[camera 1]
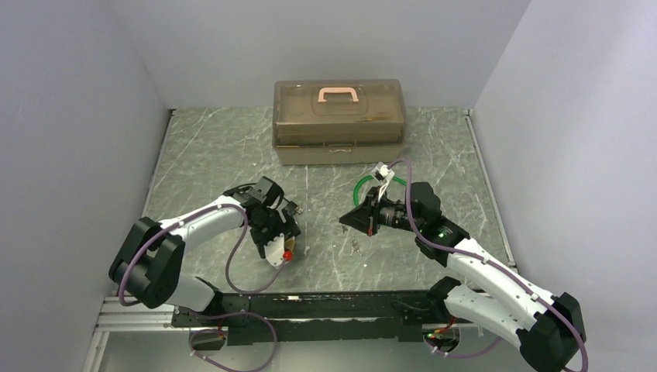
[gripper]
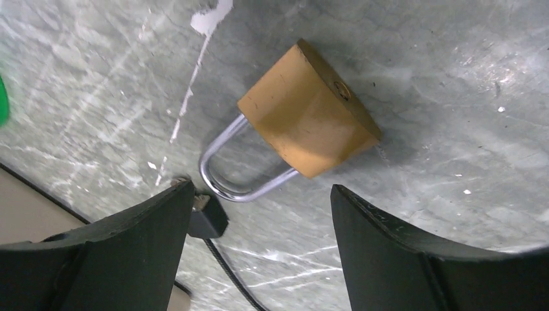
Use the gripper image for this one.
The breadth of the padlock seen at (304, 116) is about 2.1 inches.
